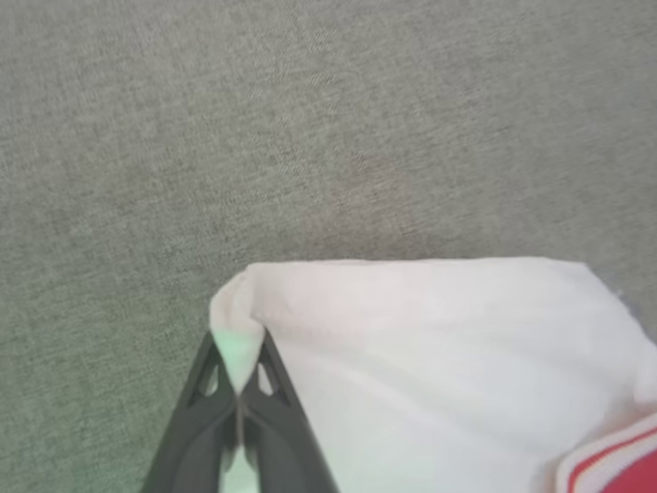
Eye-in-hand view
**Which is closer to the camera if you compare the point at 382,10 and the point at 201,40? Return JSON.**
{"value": "point at 201,40"}

